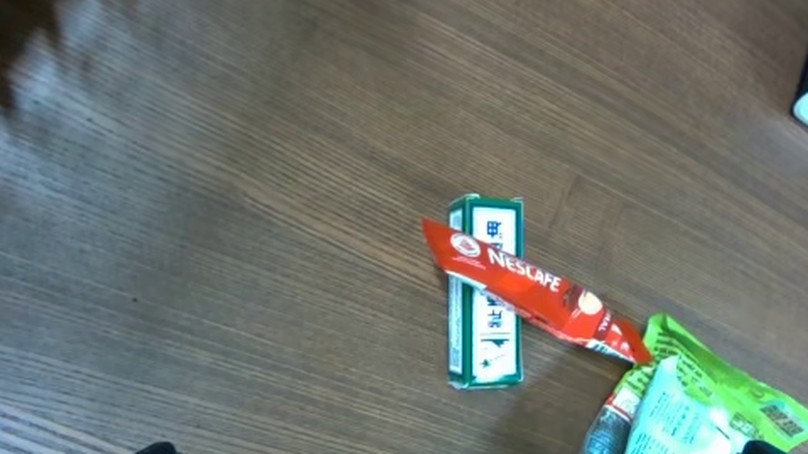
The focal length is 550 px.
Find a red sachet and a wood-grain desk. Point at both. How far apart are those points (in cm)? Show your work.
Red sachet: pixel (530, 289), depth ≈ 27.7 cm
Wood-grain desk: pixel (225, 227), depth ≈ 26.2 cm
Difference in the image plane ≈ 15.1 cm
Depth difference = 27.7 - 26.2 = 1.5 cm
Total distance = sqrt(difference in the image plane^2 + depth difference^2) = sqrt(15.1^2 + 1.5^2) = 15.2 cm
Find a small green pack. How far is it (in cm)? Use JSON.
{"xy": [486, 340], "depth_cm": 27.2}
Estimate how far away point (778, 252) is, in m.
0.377
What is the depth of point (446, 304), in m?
0.296
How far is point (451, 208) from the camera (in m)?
0.286
